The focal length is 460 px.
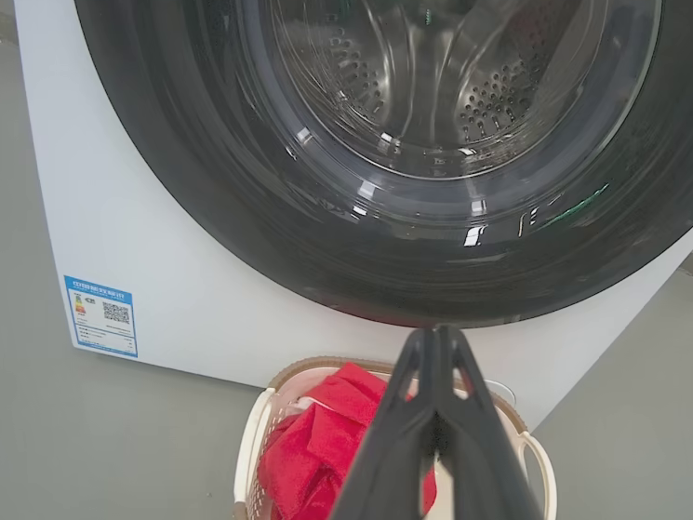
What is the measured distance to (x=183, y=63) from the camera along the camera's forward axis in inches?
13.69

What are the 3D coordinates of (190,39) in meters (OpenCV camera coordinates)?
(-0.108, -0.155, 0.341)

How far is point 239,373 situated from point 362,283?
0.811 ft

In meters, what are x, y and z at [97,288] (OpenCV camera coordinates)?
(-0.263, 0.031, 0.537)

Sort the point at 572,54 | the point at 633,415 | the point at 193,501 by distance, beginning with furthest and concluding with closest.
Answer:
1. the point at 633,415
2. the point at 193,501
3. the point at 572,54

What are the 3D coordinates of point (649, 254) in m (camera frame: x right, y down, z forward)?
(0.257, -0.005, 0.347)

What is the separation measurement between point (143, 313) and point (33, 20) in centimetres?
29.5

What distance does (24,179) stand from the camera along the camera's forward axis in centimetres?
84.1

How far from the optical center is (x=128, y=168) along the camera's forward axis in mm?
438

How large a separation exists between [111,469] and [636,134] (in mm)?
602

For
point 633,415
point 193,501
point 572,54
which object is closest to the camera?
point 572,54

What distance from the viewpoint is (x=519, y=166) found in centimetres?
39.0

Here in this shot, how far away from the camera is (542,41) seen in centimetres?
33.8

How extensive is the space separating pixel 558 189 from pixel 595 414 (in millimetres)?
538

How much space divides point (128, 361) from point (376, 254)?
0.39 m

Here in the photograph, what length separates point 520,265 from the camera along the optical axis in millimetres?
390

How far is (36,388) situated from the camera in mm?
577

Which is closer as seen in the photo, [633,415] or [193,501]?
[193,501]

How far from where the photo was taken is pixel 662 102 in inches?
11.71

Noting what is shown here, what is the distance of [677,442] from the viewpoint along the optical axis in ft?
2.28

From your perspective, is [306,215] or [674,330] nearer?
[306,215]

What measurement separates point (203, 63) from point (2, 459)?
45.1 cm

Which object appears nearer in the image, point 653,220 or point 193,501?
point 653,220
